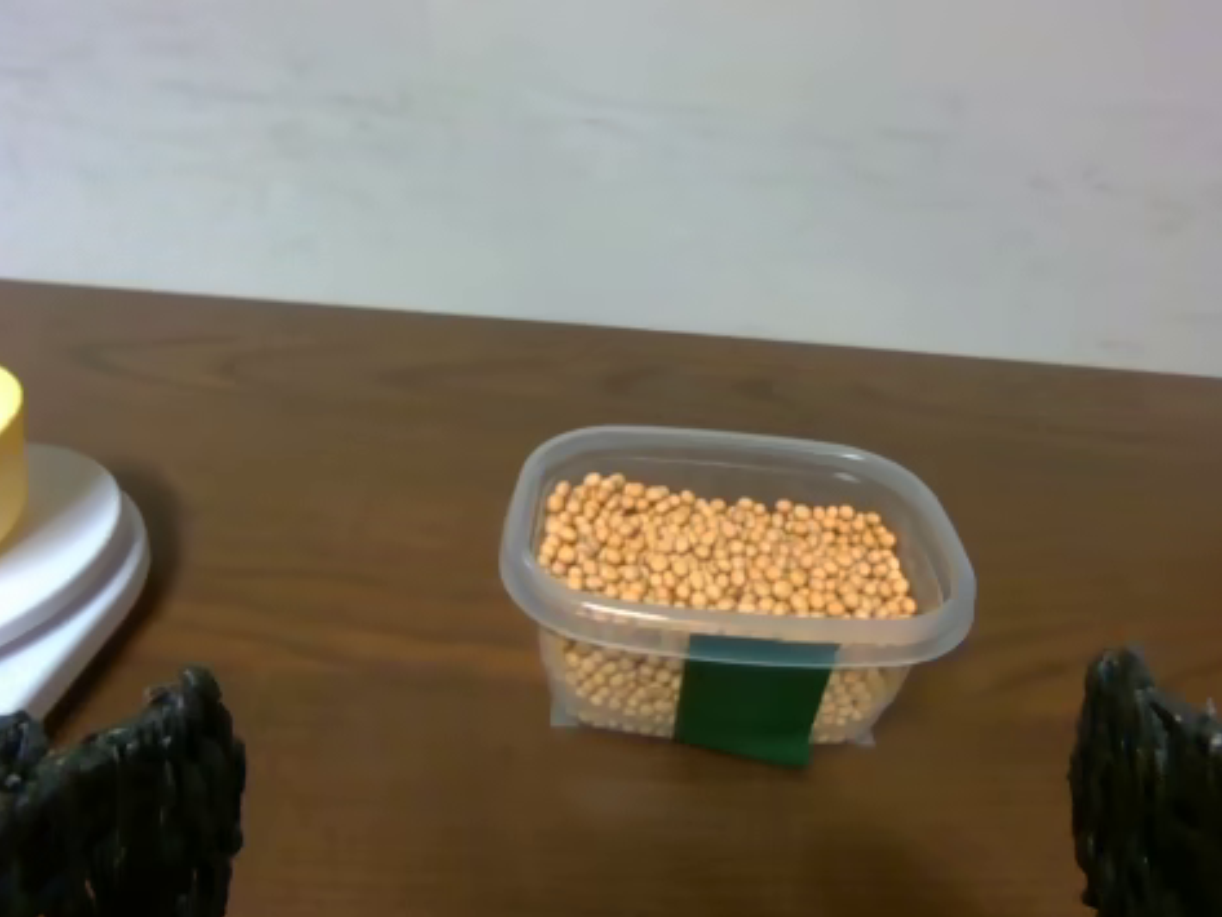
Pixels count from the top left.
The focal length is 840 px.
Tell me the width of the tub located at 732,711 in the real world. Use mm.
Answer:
I'd say 150 millimeters.
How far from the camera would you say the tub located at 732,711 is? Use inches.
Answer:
Approximately 11.0 inches.
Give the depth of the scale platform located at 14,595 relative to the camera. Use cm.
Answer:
27.6 centimeters from the camera.
